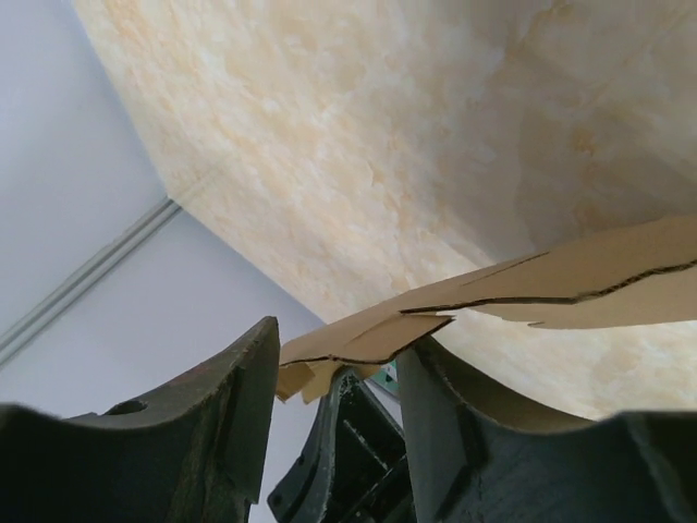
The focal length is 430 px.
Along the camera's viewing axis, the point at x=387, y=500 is 0.282 m out.
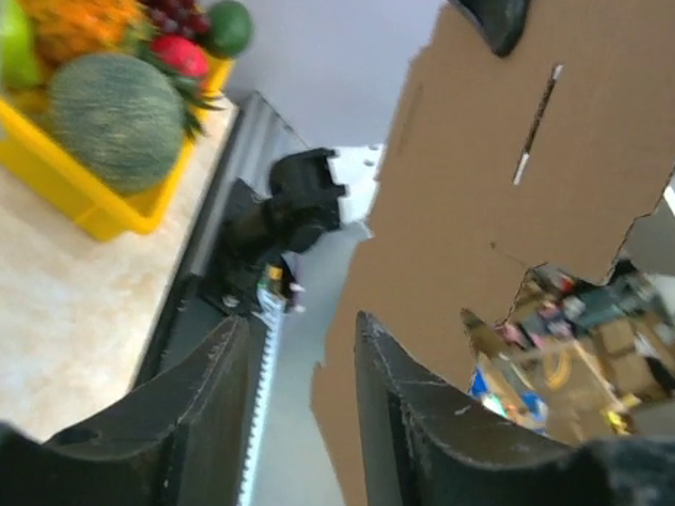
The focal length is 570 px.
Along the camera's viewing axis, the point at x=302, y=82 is 0.850 m out.
